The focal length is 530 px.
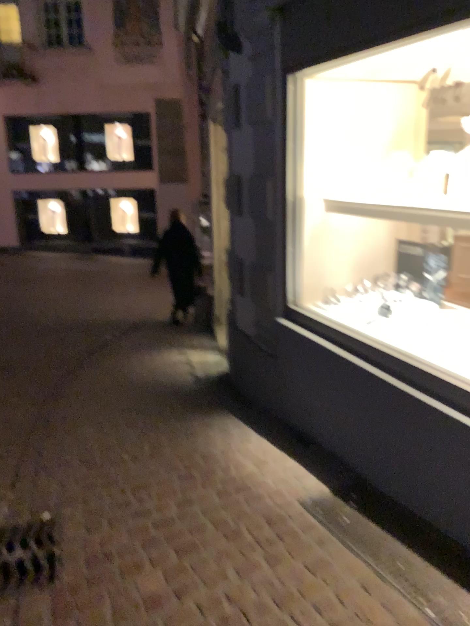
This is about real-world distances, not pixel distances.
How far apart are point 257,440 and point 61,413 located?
53.6 inches

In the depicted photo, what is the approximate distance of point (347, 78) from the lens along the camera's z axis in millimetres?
2803

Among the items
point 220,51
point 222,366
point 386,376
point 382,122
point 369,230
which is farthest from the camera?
point 222,366

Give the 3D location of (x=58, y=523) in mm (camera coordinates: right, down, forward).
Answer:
(-745, 925, 2234)

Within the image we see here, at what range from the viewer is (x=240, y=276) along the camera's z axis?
349cm

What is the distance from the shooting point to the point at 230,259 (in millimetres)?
3592

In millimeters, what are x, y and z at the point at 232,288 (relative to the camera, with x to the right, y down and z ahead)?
(-10, -121, 3615)

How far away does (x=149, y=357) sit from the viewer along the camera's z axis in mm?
4695

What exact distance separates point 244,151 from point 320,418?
1.62m

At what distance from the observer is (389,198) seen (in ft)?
9.58

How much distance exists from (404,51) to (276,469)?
2.09 metres

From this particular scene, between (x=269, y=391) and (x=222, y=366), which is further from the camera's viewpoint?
(x=222, y=366)

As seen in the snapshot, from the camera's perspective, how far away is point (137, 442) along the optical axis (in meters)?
2.93

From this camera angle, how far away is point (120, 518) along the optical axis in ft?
7.27

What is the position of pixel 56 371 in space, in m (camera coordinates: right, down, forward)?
(-1.46, 0.54, 4.31)

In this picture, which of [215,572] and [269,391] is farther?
[269,391]

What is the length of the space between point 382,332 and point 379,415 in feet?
1.36

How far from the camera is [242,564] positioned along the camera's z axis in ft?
6.03

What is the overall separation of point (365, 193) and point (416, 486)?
173 cm

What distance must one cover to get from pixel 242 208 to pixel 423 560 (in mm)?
2171

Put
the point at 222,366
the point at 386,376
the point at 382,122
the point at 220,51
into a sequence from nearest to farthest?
1. the point at 386,376
2. the point at 382,122
3. the point at 220,51
4. the point at 222,366

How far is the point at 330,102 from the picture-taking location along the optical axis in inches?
116

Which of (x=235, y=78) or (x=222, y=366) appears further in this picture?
(x=222, y=366)
